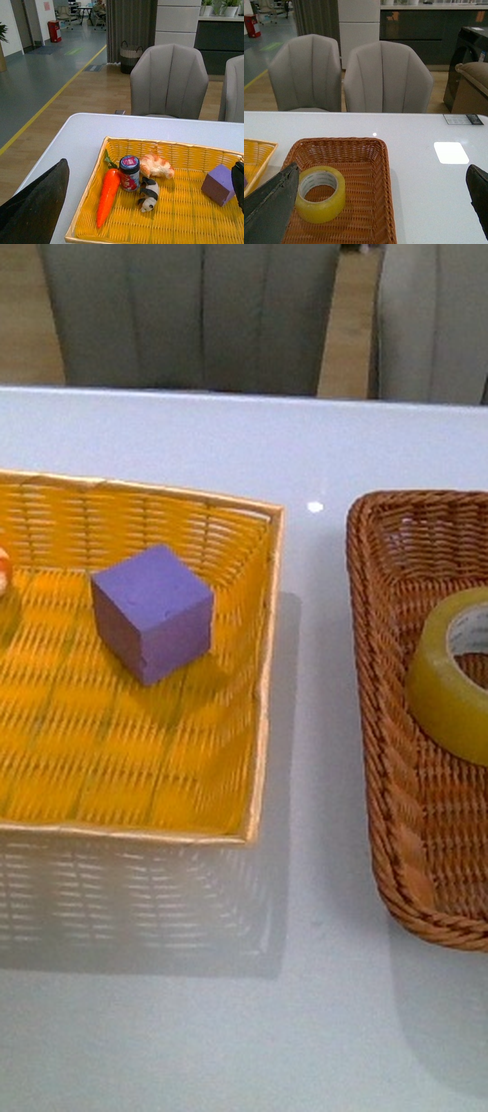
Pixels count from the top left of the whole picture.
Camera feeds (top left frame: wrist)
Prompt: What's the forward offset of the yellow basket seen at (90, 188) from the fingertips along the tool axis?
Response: 0.224m.

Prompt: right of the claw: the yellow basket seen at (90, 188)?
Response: No.

